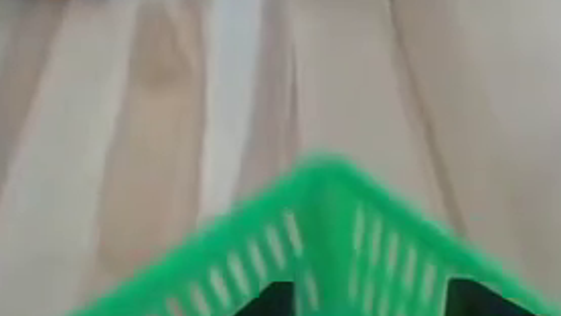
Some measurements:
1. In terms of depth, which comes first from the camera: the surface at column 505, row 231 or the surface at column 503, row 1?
The surface at column 505, row 231.
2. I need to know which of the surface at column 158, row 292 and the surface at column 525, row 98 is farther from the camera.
The surface at column 525, row 98.
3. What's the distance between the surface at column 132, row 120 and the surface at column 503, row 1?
Around 20.2cm.
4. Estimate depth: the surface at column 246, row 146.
Around 28.9cm.
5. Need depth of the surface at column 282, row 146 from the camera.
Around 28.7cm.
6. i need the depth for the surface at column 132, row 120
Around 31.3cm.
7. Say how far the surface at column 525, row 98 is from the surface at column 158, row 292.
Around 19.4cm.
